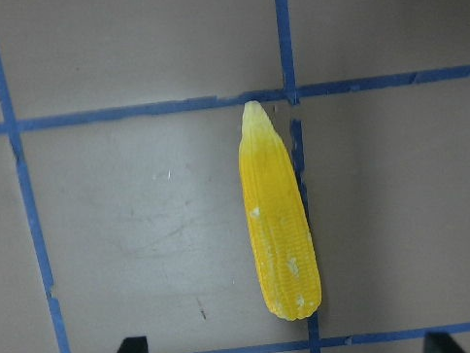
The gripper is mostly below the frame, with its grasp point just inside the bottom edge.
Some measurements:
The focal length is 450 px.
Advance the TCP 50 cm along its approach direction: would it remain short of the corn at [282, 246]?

no

